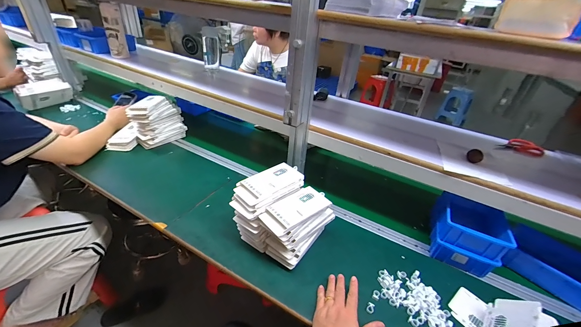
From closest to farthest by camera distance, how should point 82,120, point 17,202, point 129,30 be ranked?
point 17,202 → point 82,120 → point 129,30

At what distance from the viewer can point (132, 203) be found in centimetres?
67.9

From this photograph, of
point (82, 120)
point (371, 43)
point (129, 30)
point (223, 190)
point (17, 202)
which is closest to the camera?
point (371, 43)

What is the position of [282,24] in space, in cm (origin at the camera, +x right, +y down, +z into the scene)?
(-1.9, -32.9, 59.0)

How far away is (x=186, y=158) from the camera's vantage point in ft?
2.927

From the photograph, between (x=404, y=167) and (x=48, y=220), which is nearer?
(x=404, y=167)

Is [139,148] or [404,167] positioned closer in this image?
[404,167]

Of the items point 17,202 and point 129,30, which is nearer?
point 17,202

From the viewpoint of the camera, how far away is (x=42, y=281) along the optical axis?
762mm

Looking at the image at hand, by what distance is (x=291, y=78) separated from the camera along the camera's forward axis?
1.819 feet

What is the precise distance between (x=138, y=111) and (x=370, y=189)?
84.1cm

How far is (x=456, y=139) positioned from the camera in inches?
26.50

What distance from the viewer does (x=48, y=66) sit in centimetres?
109.4

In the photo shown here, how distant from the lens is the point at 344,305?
469 millimetres

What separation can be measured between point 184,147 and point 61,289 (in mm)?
589

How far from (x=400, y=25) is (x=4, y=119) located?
94.5cm

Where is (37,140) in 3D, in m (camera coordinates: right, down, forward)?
(-0.682, -0.062, 0.672)

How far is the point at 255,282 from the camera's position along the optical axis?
527 mm

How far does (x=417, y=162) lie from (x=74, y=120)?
4.158 ft

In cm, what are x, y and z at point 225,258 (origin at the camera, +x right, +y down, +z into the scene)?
(-14.8, 21.6, 56.6)

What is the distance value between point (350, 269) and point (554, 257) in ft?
1.742

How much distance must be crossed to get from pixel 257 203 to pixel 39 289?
79.7cm

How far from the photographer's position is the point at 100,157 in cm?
84.9
